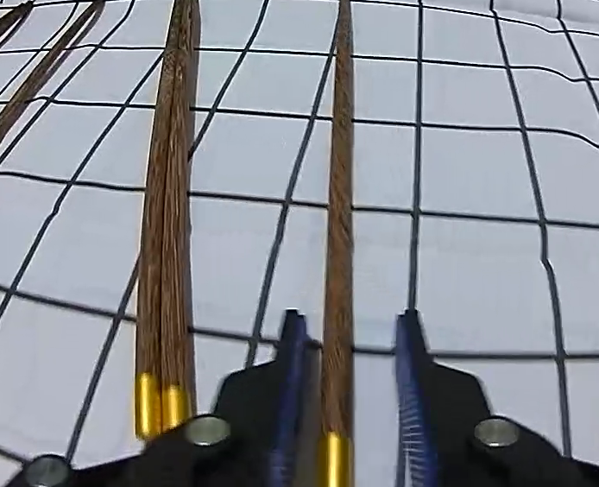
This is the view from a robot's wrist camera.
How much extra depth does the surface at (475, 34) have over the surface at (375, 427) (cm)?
~11.4 centimetres
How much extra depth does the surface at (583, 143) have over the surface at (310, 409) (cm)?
~5.6 centimetres
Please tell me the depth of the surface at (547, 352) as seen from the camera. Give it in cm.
~12.6 centimetres
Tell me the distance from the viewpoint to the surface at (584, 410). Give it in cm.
~11.5 centimetres
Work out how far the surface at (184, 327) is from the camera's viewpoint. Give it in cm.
~13.9 centimetres
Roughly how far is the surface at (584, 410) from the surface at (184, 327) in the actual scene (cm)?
~10.6 centimetres
